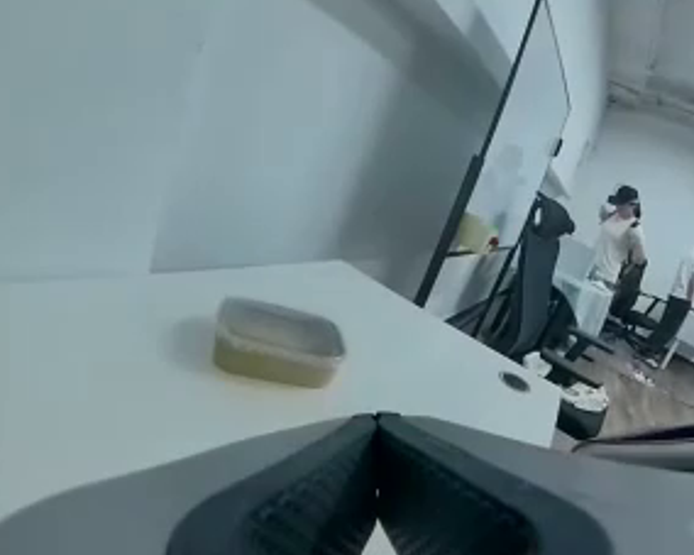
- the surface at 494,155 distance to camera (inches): 41.9
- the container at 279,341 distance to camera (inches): 16.9
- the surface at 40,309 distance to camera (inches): 14.5
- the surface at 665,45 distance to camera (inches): 99.1
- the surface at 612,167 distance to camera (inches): 164.9
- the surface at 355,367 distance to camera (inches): 20.7
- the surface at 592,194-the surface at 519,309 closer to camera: surface at 519,309
